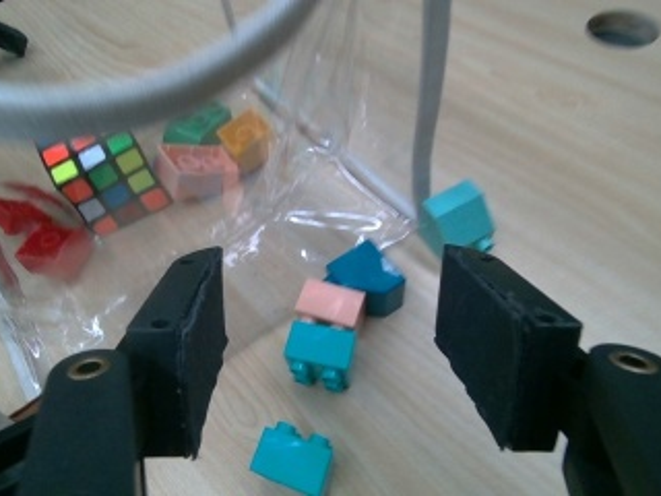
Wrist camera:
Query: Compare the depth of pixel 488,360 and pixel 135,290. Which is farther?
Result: Pixel 135,290
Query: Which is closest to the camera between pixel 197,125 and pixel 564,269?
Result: Pixel 564,269
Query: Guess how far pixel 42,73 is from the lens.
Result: About 40.7cm
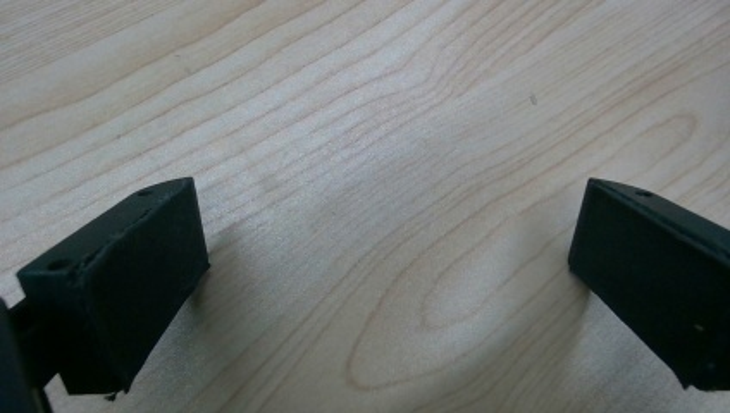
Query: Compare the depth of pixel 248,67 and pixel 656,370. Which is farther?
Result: Pixel 248,67
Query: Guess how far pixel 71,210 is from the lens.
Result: About 10.0cm
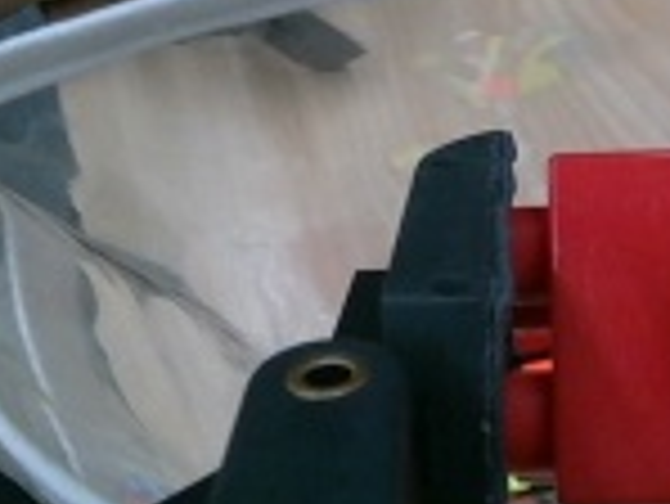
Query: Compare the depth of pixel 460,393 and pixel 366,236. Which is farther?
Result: Pixel 366,236
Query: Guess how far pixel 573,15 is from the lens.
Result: About 38.4cm
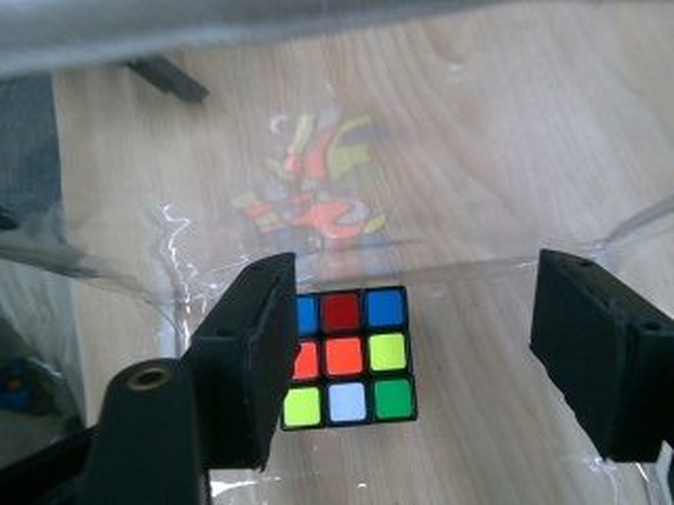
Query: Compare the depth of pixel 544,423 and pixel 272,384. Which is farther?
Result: Pixel 544,423
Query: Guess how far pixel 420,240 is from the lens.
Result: About 25.5cm
